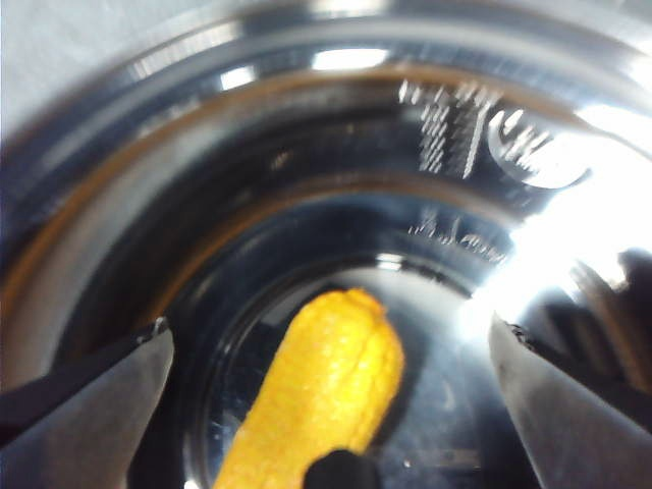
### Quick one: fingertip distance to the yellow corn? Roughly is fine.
1 in

